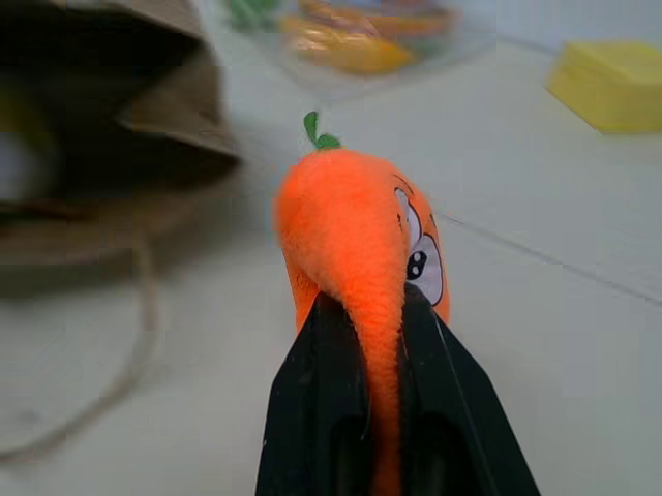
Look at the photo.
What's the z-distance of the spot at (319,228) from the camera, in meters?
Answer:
0.085 m
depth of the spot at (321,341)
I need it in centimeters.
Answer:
6.7 cm
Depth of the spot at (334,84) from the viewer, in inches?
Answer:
14.7 in
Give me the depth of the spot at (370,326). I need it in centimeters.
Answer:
6.8 cm
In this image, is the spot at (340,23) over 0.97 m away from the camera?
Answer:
no
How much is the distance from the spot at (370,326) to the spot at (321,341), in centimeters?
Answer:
0.9 cm
